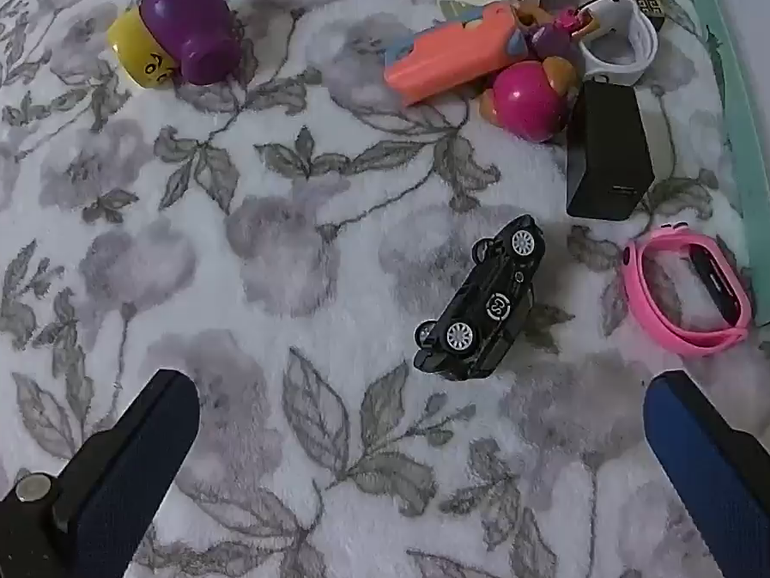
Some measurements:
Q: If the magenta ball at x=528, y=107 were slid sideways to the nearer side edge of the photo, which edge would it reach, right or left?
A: right
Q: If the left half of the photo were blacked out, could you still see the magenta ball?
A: yes
